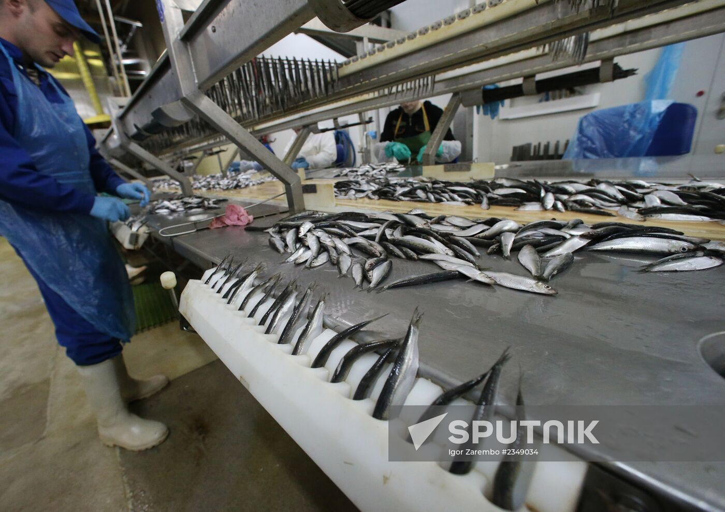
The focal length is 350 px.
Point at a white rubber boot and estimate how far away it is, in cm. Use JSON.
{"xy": [117, 410], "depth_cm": 125.5}
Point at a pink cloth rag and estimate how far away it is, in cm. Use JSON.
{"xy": [232, 217], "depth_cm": 146.0}
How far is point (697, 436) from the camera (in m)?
0.485
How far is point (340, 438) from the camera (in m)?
0.554
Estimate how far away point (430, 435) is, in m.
0.531
